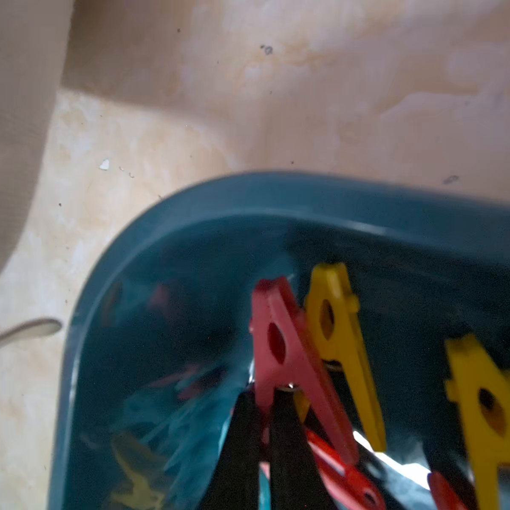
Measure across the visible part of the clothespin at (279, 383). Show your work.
Physical size: about 2.1 cm
Edges: (255, 394), (323, 365)
Size in pixels = sqrt((323 - 255)^2 + (394 - 365)^2) = 74 px
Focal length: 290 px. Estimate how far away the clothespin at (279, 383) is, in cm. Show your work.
Distance from the camera = focal length * physical size / size in pixels = 290 * 2.1 / 74 = 8.2 cm
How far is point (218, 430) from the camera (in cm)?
10.6
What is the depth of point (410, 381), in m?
0.085
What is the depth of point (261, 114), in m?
0.110
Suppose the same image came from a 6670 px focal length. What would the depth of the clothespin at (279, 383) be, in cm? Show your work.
Distance from the camera = focal length * physical size / size in pixels = 6670 * 2.1 / 74 = 189.3 cm
